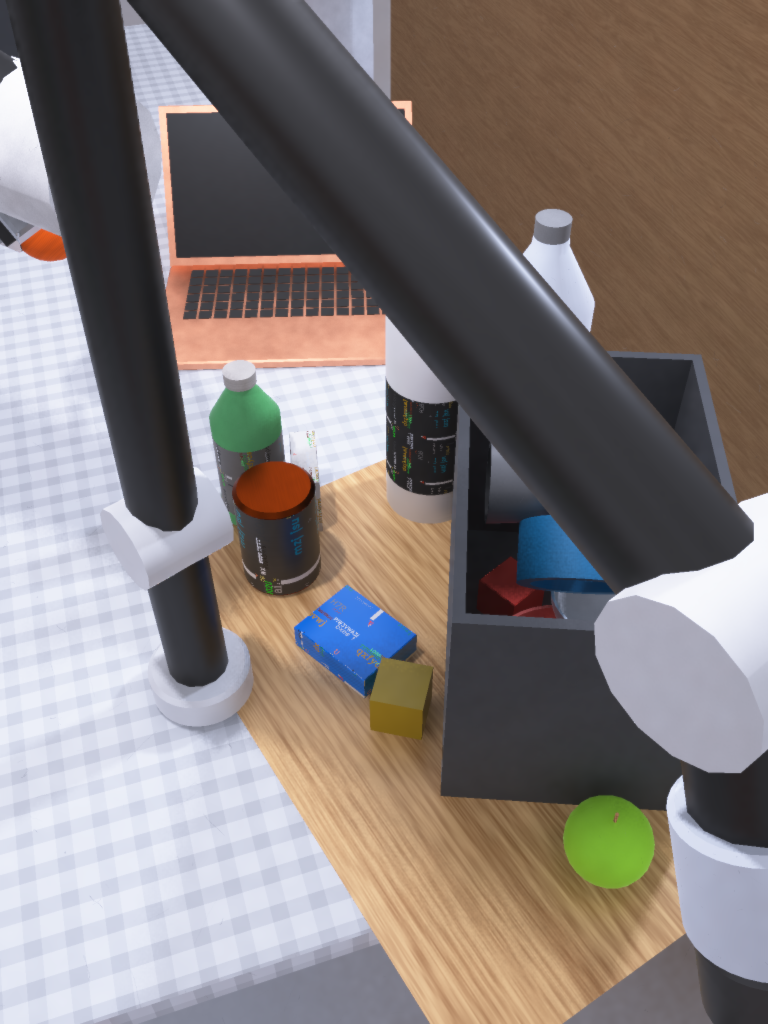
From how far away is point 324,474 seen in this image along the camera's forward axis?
1063 millimetres

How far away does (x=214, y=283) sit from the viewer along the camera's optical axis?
1.299 meters

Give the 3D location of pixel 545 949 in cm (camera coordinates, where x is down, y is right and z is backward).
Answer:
(31.1, 11.5, -71.3)

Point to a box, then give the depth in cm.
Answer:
[354,638], 87.6 cm

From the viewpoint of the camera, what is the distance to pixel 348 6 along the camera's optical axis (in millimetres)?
2290

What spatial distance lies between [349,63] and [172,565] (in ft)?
1.402

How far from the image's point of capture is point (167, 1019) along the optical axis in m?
1.494

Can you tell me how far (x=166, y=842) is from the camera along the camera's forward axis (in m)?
0.772

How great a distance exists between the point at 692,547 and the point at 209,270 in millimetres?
1108

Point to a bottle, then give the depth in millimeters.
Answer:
[243, 428], 918 millimeters

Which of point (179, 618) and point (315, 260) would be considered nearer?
point (179, 618)

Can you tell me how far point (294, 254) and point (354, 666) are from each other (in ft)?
2.226

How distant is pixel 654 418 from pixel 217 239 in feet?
3.582

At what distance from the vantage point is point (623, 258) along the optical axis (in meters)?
1.420

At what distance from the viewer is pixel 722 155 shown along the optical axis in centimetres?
115.0

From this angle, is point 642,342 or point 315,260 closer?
point 315,260

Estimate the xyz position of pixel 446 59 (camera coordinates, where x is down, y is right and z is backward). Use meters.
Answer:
(-0.849, 0.117, -1.885)

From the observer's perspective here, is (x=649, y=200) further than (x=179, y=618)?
Yes

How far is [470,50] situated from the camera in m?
1.768
